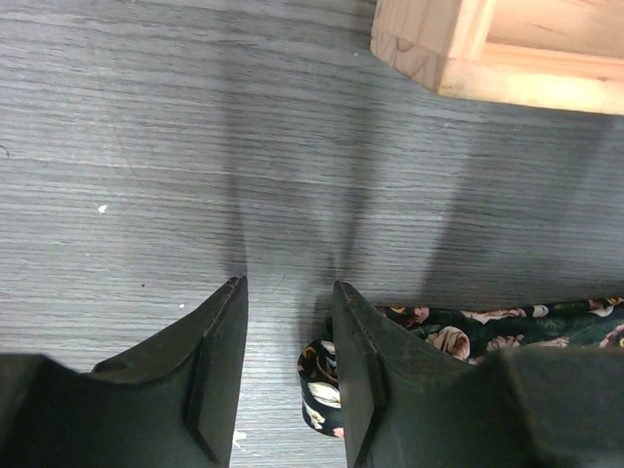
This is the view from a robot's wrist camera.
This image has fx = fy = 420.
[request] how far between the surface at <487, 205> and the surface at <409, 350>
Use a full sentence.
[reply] The real-world distance between the surface at <487, 205> and the surface at <409, 350> is approximately 0.085 m.
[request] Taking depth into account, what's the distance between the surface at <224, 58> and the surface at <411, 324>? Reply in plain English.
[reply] Straight-line distance, the surface at <224, 58> to the surface at <411, 324>: 0.115 m.
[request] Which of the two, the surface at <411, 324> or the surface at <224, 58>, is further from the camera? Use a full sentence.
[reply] Between the surface at <224, 58> and the surface at <411, 324>, the one that lies farther from the camera is the surface at <411, 324>.
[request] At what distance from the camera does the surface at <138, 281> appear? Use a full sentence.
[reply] The surface at <138, 281> sits 0.144 m from the camera.
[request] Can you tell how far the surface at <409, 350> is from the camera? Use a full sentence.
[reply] The camera's distance to the surface at <409, 350> comes out to 0.083 m.
